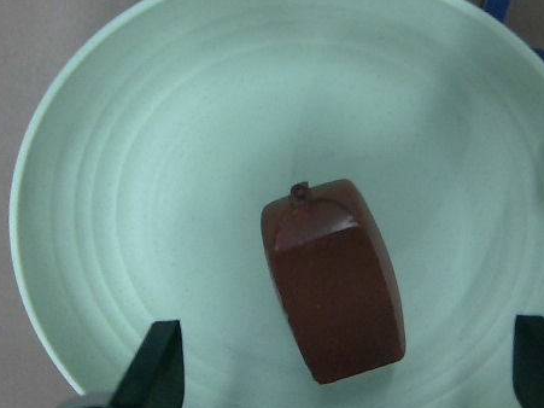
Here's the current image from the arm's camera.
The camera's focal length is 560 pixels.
the pale green plate at pixel 256,79 alignment move from the gripper axis = Left: 28 millimetres and up: 73 millimetres.
jaw tips to the pale green plate at pixel 256,79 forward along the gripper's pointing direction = 35 millimetres.
